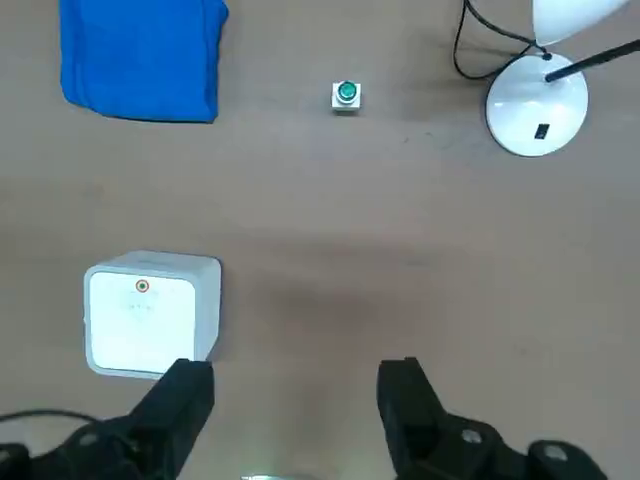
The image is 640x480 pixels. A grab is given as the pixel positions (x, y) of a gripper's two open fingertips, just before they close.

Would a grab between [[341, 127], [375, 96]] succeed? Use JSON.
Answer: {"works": false, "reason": "slips"}

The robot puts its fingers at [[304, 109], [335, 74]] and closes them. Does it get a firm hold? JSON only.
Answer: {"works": false, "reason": "slips"}

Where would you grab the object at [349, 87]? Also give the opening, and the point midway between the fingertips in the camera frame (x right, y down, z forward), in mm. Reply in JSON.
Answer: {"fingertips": [[324, 95], [367, 95]], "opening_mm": 56, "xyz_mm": [30, -194, 504]}

